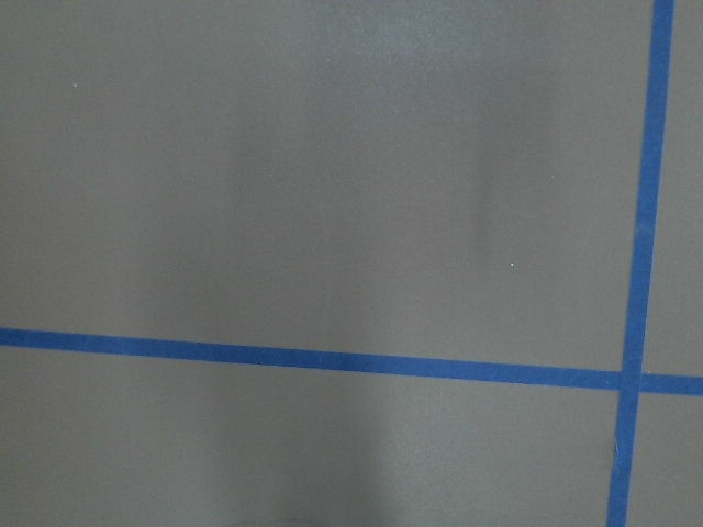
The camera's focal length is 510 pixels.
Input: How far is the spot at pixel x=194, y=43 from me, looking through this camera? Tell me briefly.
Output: Measured from the camera, the spot at pixel x=194, y=43 is 26.4 cm away.
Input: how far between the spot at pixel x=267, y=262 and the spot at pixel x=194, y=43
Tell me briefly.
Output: Straight-line distance, the spot at pixel x=267, y=262 to the spot at pixel x=194, y=43: 12.1 cm.
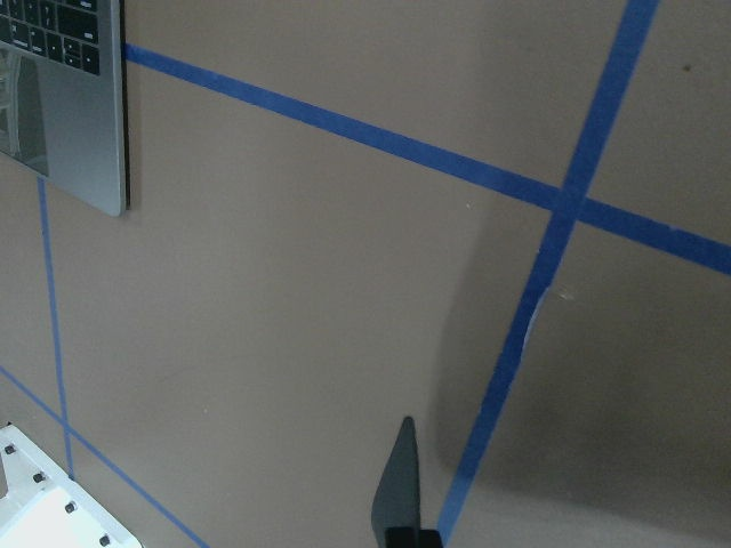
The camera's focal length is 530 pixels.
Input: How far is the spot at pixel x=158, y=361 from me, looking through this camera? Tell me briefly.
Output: Measured from the camera, the spot at pixel x=158, y=361 is 40.1 cm away.
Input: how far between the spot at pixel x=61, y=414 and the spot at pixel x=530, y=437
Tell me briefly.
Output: Straight-line distance, the spot at pixel x=61, y=414 to the spot at pixel x=530, y=437: 47.8 cm.
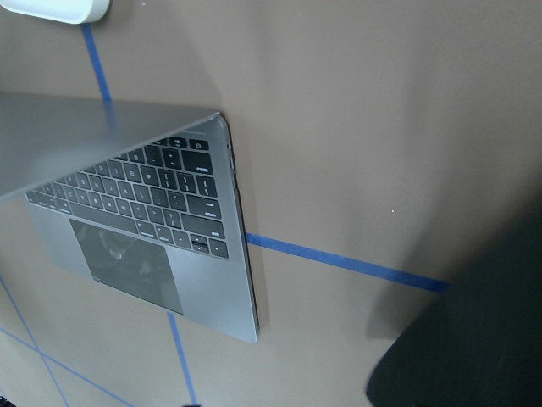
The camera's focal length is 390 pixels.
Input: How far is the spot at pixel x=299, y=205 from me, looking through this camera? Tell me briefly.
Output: Measured from the camera, the spot at pixel x=299, y=205 is 27.9 cm away.
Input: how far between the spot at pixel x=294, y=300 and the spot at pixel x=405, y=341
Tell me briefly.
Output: Straight-line distance, the spot at pixel x=294, y=300 to the spot at pixel x=405, y=341: 9.8 cm.
